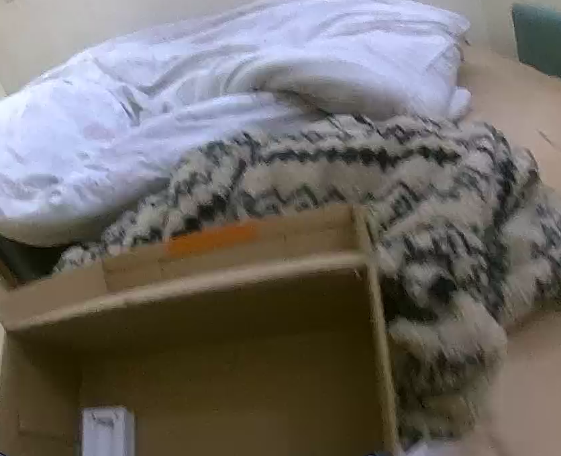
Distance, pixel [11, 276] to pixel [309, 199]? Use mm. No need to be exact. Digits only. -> 423
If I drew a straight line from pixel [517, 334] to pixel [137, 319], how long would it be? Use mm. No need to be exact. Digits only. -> 329
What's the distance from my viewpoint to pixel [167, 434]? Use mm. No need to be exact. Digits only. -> 294
